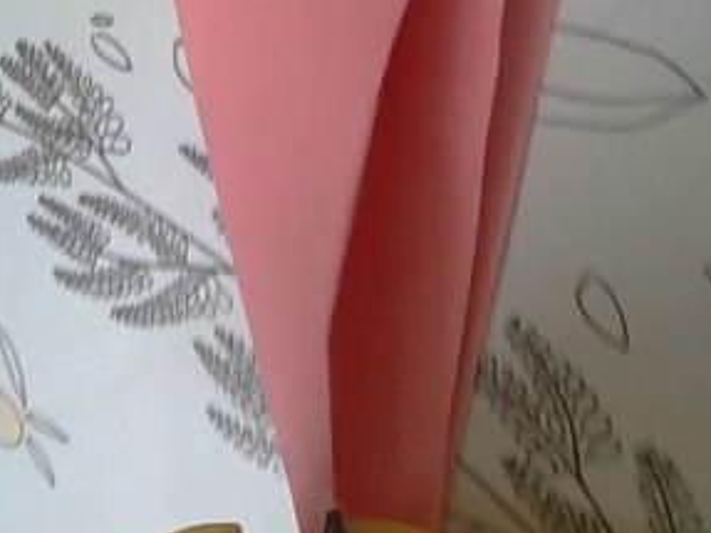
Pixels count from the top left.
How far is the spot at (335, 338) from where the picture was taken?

3.8 inches

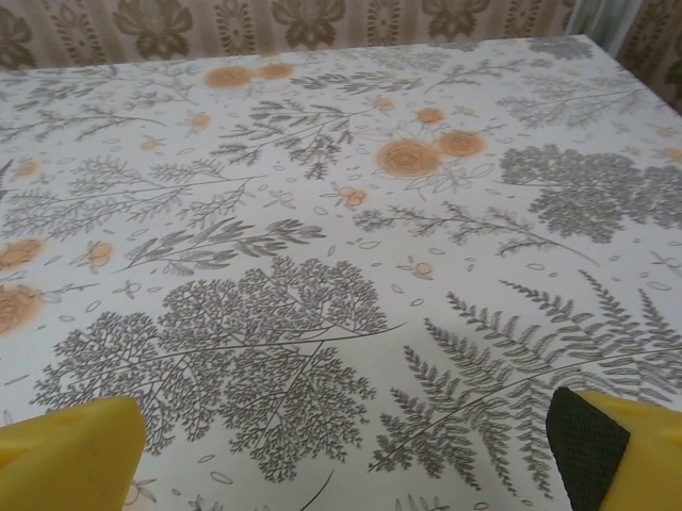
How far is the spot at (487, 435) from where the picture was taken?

6.4 inches

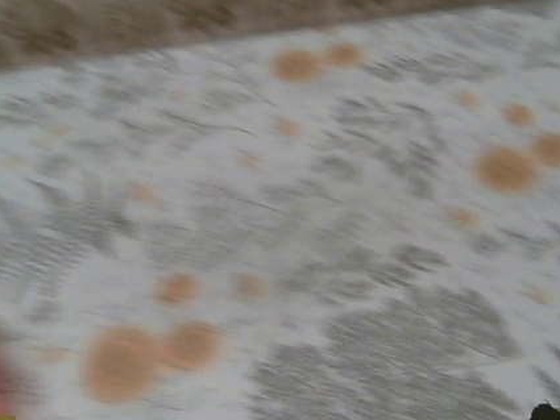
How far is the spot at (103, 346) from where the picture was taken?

11.8 inches

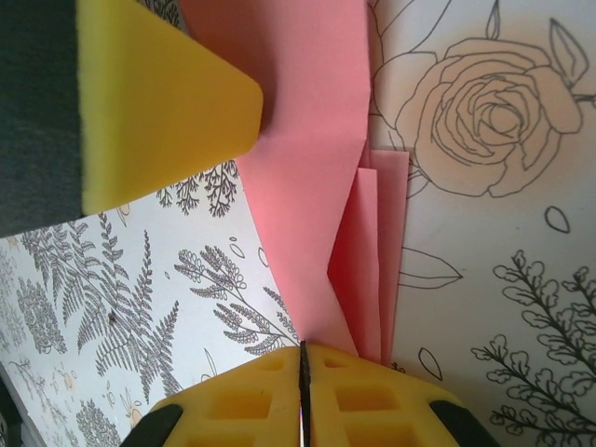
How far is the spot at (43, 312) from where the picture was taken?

8.7 inches

